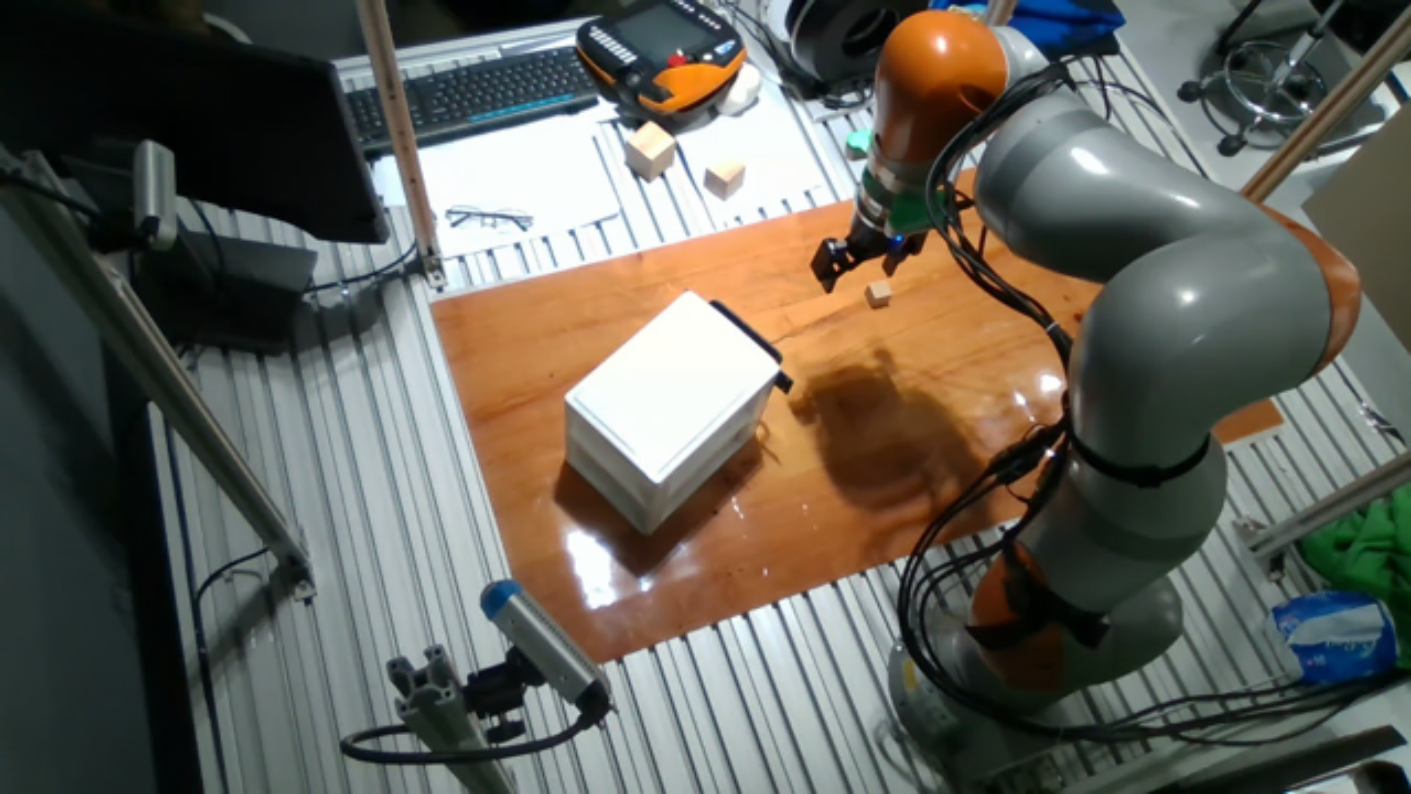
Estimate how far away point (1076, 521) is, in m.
0.89
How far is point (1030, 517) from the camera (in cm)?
95.4
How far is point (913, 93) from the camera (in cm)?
97.3
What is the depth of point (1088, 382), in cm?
75.8
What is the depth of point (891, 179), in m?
1.10
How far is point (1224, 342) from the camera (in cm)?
69.6
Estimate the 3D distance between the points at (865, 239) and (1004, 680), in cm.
53.6
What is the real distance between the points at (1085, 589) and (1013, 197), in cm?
35.5
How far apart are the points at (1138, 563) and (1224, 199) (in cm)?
31.1
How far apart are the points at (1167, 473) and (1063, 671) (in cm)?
26.3
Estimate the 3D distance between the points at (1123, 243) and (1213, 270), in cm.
12.1
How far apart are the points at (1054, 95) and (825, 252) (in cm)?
41.0
